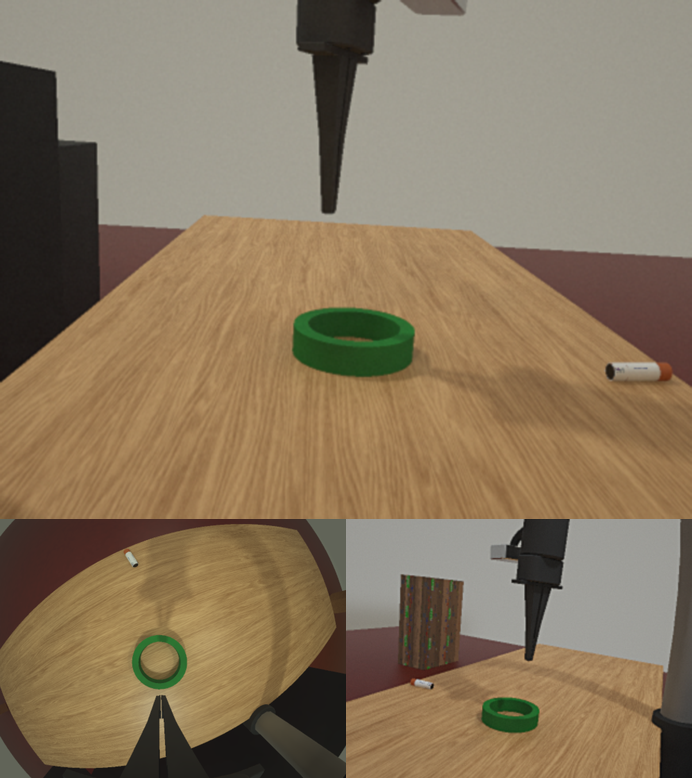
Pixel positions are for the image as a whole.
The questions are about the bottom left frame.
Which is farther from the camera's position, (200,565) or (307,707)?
(307,707)

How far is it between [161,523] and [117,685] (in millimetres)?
1425

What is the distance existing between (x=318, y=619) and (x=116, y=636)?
2.203 ft

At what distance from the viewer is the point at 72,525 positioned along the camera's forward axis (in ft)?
2.692

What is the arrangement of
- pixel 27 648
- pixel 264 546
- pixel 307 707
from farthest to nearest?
pixel 307 707, pixel 264 546, pixel 27 648

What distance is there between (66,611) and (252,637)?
0.435 meters

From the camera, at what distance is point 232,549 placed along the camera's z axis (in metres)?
0.268

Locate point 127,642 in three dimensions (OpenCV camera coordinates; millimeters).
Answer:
(-89, -12, 261)

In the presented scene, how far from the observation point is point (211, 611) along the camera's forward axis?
0.271 m

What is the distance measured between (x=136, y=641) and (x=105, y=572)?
17.4cm

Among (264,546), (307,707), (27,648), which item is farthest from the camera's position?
(307,707)

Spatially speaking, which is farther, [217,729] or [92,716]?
[217,729]

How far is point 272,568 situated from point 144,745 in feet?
1.547

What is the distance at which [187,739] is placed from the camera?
0.938 ft

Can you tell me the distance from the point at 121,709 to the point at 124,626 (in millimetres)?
178

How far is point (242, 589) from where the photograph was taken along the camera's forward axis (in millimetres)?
275

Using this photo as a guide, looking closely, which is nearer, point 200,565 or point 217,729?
point 200,565

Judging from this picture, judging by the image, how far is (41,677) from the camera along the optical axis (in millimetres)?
245

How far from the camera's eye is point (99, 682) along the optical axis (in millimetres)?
261

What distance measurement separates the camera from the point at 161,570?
258 millimetres

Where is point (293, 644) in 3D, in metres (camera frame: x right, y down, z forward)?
(0.355, -0.009, 0.299)

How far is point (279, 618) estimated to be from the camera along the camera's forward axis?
11.37 inches

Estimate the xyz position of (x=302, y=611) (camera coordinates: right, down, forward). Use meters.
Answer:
(0.423, -0.113, 0.298)
